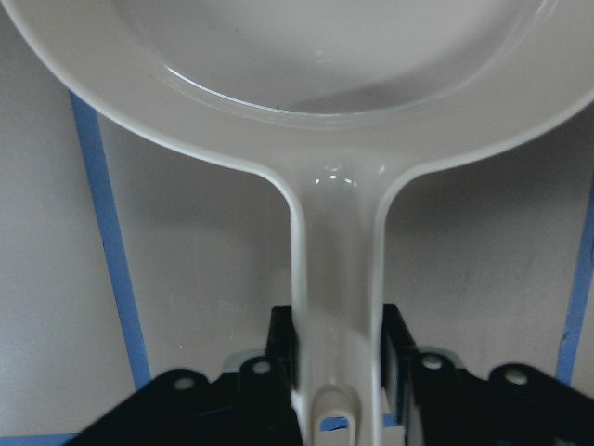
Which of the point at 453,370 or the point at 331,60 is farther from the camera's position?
the point at 331,60

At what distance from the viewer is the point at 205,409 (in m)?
0.102

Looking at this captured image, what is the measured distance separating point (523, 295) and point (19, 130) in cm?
25.9

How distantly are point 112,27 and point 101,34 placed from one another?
1.0 cm

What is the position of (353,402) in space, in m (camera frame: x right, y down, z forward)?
(0.016, 0.061, 0.146)

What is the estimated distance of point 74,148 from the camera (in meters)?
0.196

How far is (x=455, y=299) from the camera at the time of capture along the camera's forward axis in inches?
9.05

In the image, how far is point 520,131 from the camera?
13.5 cm

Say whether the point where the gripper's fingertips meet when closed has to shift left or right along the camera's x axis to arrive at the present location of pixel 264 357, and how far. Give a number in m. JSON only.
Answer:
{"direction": "left", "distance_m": 0.022}

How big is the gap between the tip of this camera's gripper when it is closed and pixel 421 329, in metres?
0.094

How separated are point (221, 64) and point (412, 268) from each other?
0.133m

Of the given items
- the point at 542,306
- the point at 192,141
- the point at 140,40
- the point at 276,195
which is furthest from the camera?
the point at 542,306

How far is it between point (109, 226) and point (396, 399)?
0.155 metres

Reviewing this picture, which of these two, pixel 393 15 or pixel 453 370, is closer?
pixel 453 370

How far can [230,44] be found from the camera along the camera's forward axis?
0.177 meters

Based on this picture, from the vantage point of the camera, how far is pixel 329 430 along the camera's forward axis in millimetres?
156

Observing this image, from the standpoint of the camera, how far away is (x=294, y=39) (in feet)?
0.591

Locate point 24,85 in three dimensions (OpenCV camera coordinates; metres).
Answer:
(-0.120, -0.059, 0.186)

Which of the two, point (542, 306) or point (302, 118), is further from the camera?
point (542, 306)

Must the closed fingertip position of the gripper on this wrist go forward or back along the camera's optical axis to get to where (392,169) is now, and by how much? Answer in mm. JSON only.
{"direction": "back", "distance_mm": 22}

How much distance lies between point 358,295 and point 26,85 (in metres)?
0.166

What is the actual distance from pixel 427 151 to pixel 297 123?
0.215 feet

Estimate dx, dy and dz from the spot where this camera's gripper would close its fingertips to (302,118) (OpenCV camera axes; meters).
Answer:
(-0.013, -0.084, 0.030)

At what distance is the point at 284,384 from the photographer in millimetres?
104

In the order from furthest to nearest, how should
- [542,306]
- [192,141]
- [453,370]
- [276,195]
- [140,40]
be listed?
[542,306] > [276,195] > [140,40] > [192,141] > [453,370]

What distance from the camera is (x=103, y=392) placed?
9.53 inches

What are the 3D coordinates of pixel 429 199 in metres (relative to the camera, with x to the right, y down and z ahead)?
(0.060, -0.011, 0.210)
